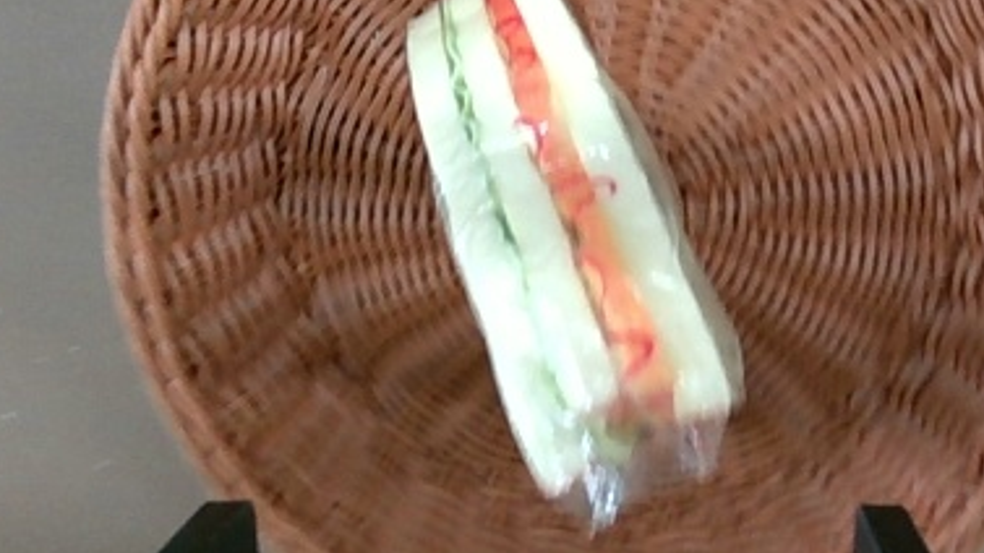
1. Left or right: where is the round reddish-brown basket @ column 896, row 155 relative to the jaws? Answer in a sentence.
To center on the round reddish-brown basket @ column 896, row 155, the arm must translate right.
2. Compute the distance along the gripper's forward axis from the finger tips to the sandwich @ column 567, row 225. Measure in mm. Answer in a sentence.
The gripper's remaining advance to be level with the sandwich @ column 567, row 225 is 82 mm.
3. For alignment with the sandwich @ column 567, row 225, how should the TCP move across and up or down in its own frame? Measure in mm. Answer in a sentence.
The alignment correction needed for the sandwich @ column 567, row 225 in the gripper's own frame is 4 mm to the left and 32 mm up.
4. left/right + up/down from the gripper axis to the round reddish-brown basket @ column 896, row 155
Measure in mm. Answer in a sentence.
To center the round reddish-brown basket @ column 896, row 155 on the tool axis, the gripper moves 95 mm to the right and 38 mm up.
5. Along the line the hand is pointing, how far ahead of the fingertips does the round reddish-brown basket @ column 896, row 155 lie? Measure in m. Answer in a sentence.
Along the tool axis, the round reddish-brown basket @ column 896, row 155 sits beyond the tool tip by 0.17 m.
